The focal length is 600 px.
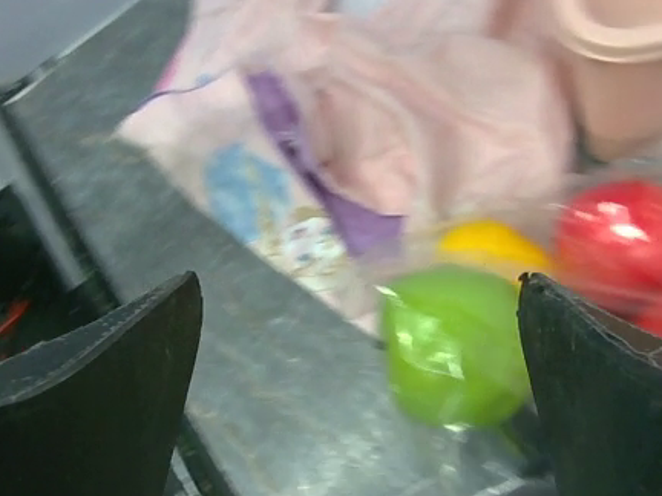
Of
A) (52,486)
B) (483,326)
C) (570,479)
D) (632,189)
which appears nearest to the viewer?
(52,486)

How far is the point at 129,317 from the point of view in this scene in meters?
0.113

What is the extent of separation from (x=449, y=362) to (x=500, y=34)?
29.2cm

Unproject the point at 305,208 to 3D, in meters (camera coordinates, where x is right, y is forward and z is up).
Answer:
(-0.018, 0.443, 0.029)

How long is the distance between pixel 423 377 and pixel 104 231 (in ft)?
1.153

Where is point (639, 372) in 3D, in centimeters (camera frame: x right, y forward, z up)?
(4.4, 8.4, -1.8)

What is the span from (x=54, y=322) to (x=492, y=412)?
35.8 cm

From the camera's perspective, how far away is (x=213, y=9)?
0.582 m

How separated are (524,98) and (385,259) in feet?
0.469

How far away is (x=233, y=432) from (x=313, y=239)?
0.140 meters

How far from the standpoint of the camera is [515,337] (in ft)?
0.838

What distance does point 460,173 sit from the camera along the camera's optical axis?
0.403 metres

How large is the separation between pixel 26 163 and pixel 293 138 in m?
0.299

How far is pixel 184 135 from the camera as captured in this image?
478 millimetres

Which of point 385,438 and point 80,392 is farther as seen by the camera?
point 385,438

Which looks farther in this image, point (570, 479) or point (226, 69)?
point (226, 69)

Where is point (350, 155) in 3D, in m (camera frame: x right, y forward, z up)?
(0.015, 0.447, 0.070)

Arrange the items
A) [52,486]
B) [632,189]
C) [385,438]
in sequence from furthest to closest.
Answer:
1. [385,438]
2. [632,189]
3. [52,486]

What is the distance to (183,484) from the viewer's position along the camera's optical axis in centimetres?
39.6

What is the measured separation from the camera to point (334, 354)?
1.316 feet

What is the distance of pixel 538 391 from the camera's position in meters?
0.132

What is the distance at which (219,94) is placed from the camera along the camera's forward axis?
49.1cm

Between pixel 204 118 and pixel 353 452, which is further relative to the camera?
pixel 204 118
